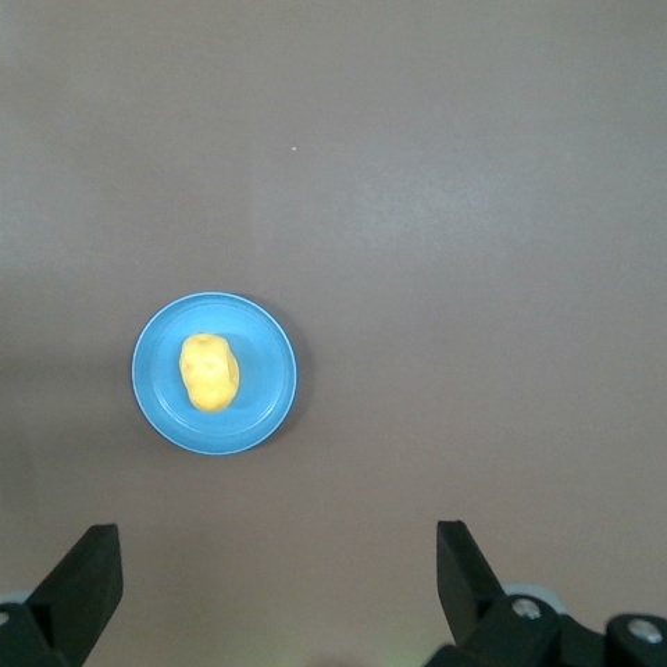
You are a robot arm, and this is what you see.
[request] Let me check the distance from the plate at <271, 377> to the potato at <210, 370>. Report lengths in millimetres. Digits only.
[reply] 79
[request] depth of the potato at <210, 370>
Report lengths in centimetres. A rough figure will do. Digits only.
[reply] 61
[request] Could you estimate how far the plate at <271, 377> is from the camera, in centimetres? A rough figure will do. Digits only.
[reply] 65
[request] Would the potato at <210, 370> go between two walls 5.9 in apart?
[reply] yes
